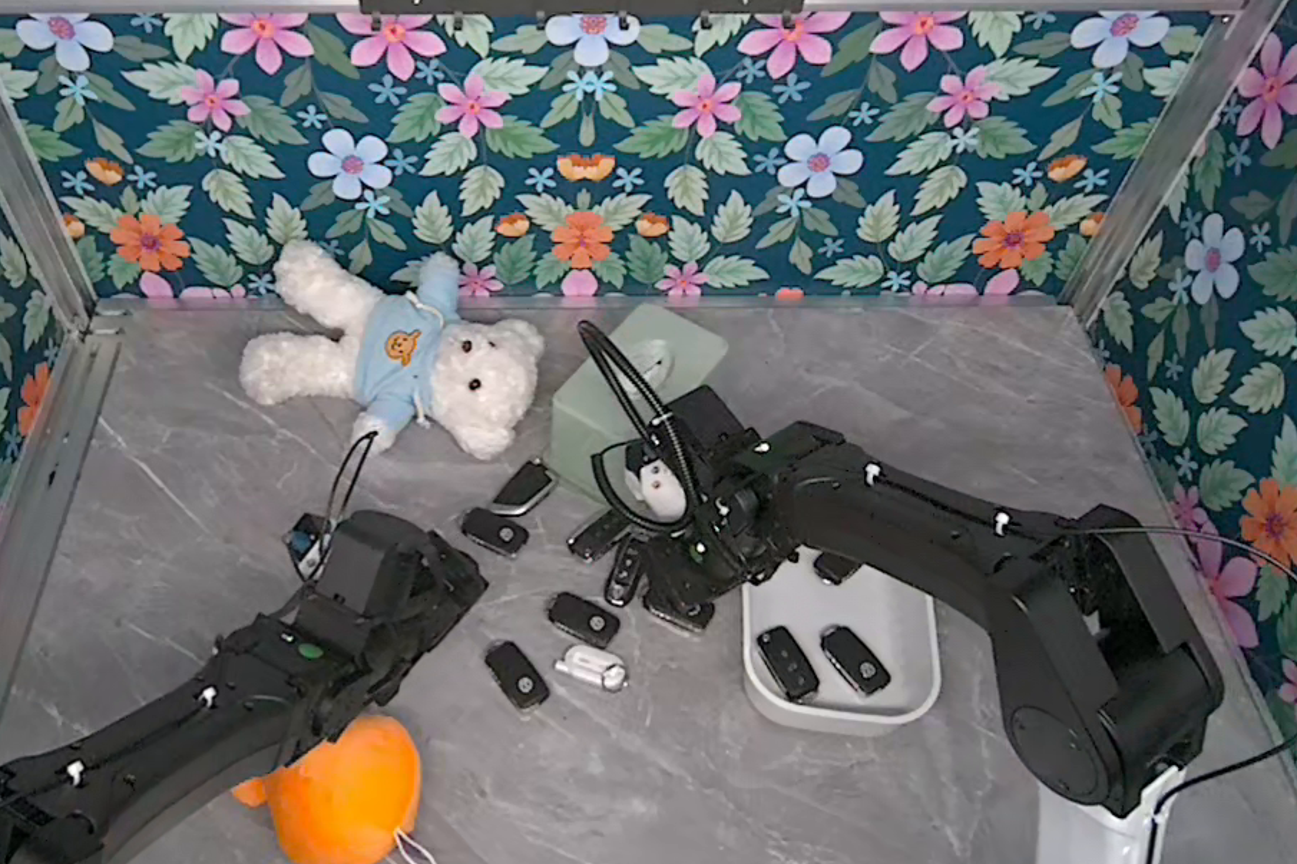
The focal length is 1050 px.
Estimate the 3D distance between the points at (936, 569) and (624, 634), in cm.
42.4
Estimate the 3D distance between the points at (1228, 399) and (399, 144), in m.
0.863
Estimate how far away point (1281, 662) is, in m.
0.952
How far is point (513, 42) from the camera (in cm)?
100.9
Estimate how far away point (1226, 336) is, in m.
1.023
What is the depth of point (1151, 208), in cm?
112.3
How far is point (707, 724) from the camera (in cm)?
91.2
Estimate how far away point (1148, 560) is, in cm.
53.7
